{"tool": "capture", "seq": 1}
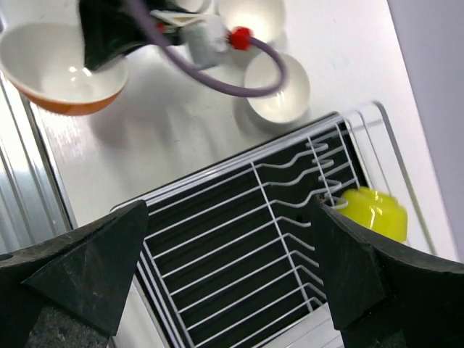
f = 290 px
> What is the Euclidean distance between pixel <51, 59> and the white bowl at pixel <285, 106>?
33.7cm.
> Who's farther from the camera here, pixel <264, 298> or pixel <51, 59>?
Pixel <264, 298>.
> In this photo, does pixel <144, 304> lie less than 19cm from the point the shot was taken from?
No.
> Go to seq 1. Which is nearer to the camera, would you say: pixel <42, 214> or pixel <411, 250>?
Pixel <411, 250>.
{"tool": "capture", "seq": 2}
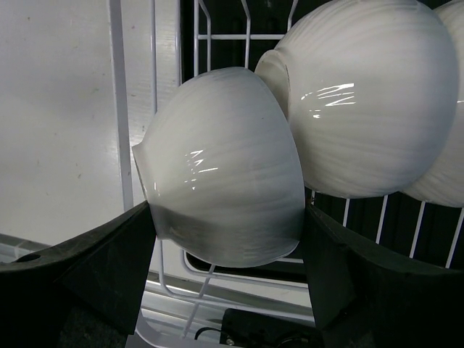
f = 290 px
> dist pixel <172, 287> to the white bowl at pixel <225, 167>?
29.3cm.
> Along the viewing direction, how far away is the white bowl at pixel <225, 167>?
12.2cm.
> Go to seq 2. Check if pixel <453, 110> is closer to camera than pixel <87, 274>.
No.
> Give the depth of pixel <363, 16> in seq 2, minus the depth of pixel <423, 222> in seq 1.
-48.2cm.
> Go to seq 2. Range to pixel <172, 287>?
36.2cm.
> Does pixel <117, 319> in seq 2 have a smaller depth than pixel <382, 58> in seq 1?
Yes.
